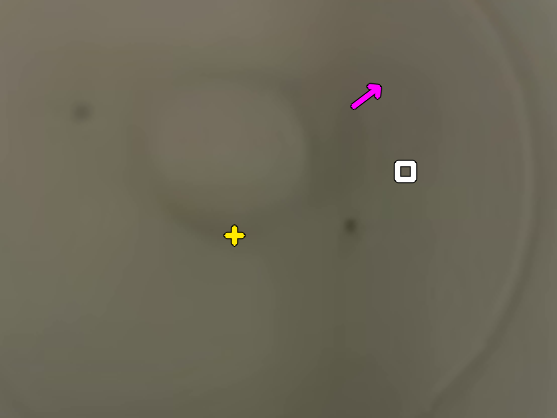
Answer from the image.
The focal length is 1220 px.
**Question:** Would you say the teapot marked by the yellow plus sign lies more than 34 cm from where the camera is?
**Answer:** nope

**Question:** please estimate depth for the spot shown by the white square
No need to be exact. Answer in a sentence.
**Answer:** The spot shown by the white square appears at a camera distance of 15 cm.

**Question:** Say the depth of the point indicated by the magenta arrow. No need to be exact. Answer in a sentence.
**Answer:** In camera coordinates, the point indicated by the magenta arrow has a depth of 15 cm.

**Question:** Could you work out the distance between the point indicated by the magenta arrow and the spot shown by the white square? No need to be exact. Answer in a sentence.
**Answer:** A string stretched from the point indicated by the magenta arrow to the spot shown by the white square would measure 1 cm.

